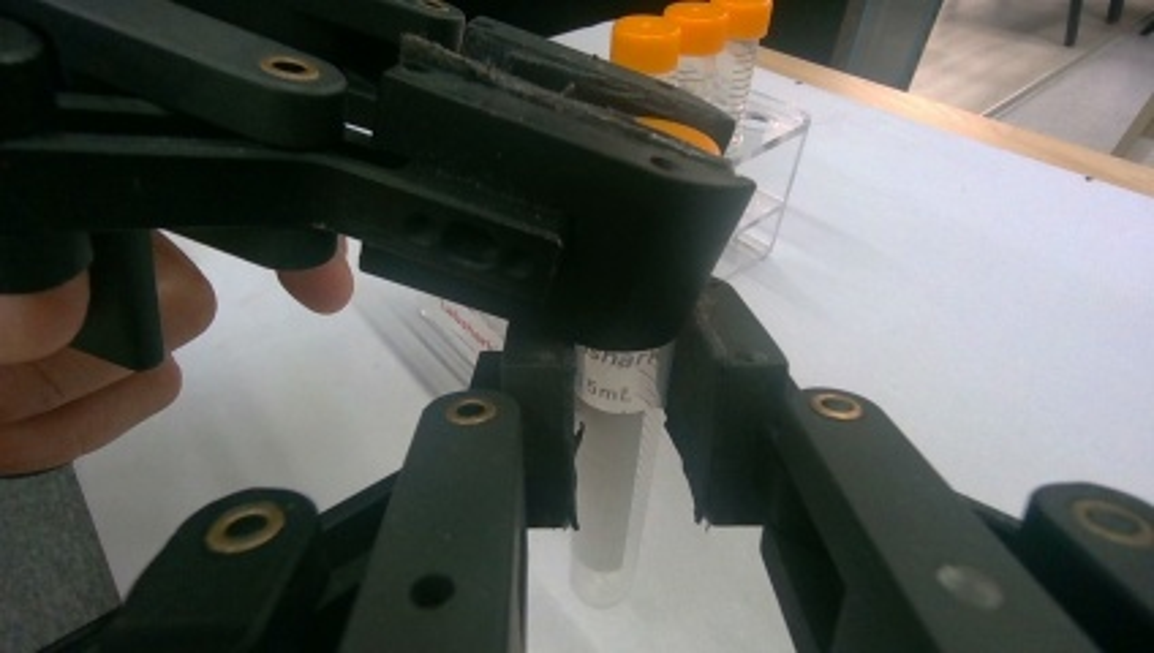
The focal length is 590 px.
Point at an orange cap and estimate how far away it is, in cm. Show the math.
Position in the image: (646, 34)
Edge pixels: (611, 44), (679, 44)
Size in pixels = 679 - 611 = 68 px
Real size ≈ 2.0 cm
Distance from the camera = focal length · real size / size in pixels = 590 · 2.0 / 68 = 17.4 cm
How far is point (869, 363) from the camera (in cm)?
24.4
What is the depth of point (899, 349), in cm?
25.0
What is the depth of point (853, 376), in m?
0.238
